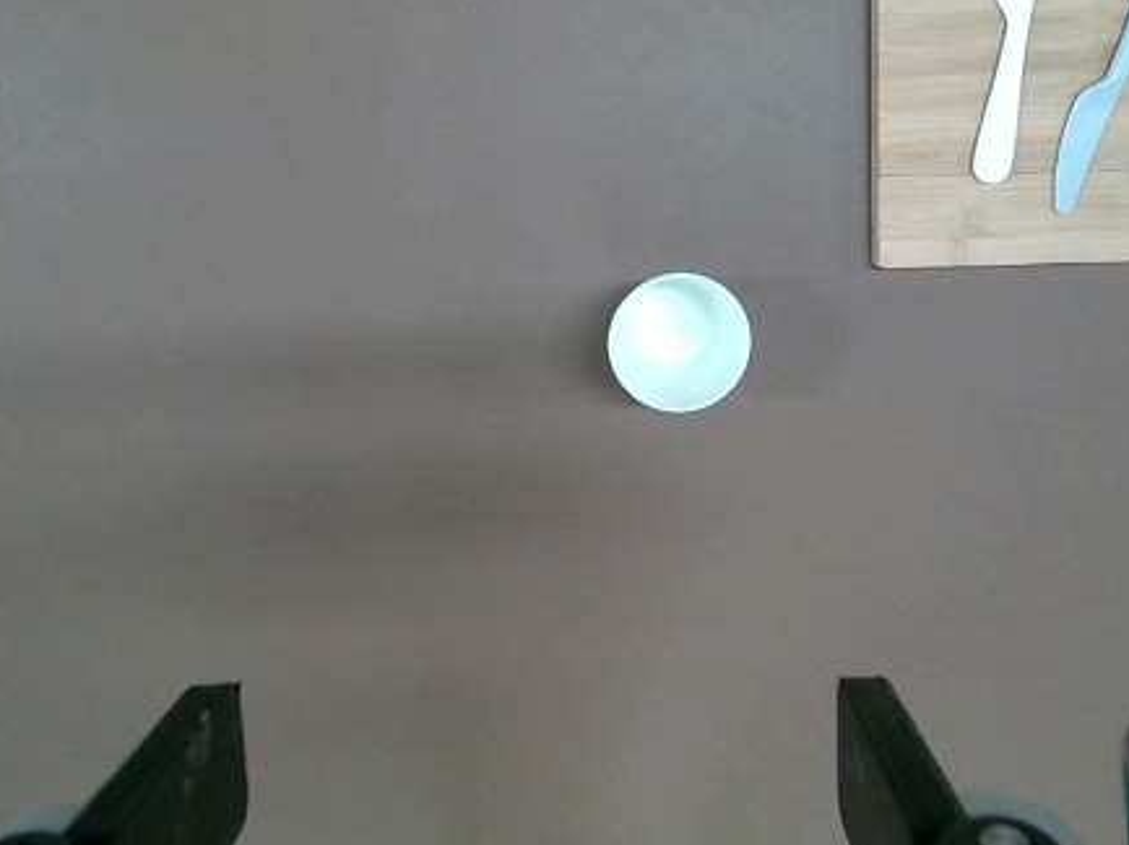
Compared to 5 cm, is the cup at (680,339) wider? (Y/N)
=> Y.
